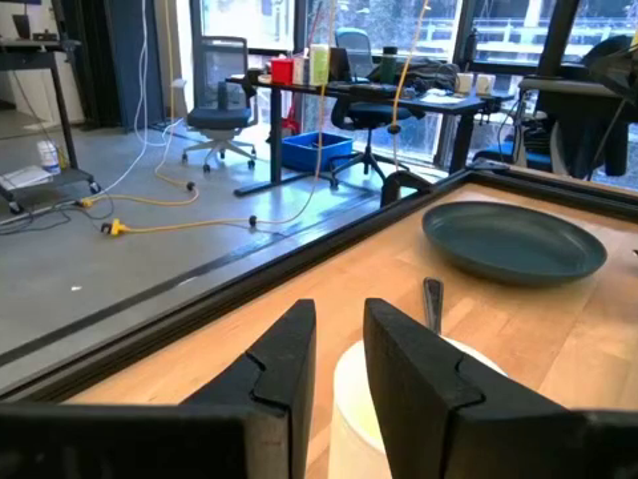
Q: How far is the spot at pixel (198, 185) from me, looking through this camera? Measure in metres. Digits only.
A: 3.05
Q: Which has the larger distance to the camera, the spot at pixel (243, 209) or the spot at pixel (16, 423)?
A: spot at pixel (243, 209)
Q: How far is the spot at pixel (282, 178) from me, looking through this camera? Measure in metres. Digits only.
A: 3.28
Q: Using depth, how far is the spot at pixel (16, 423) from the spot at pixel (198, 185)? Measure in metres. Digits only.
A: 3.16
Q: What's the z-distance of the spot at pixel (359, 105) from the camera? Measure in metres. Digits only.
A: 2.75
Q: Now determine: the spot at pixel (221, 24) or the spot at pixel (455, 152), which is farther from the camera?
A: spot at pixel (221, 24)
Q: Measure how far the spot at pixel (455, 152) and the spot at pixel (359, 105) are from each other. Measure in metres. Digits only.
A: 0.76
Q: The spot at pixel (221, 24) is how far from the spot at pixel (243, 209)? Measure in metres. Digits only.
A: 2.42
